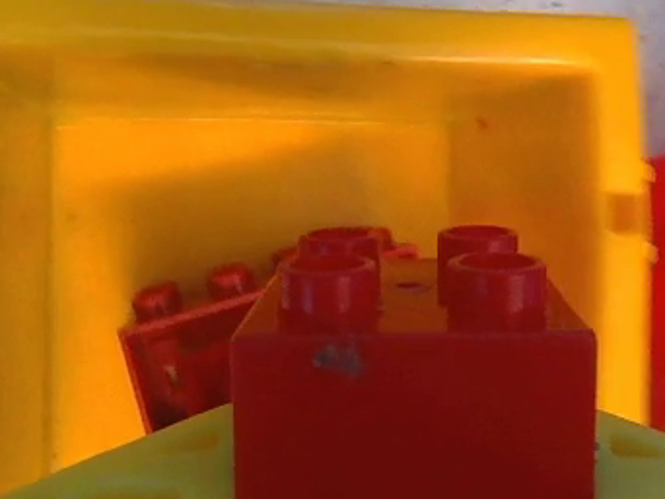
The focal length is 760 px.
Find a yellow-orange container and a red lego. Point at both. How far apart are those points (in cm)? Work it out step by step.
Yellow-orange container: pixel (76, 144), depth ≈ 17.6 cm
Red lego: pixel (413, 433), depth ≈ 6.2 cm
Gap across the image ≈ 8.2 cm
Depth gap = 17.6 − 6.2 = 11.4 cm
Total distance = √(gap across the image² + depth gap²) = √(8.2² + 11.4²) = 14.0 cm
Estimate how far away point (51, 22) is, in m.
0.107
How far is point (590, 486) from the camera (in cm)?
6.3
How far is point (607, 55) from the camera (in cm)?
13.1
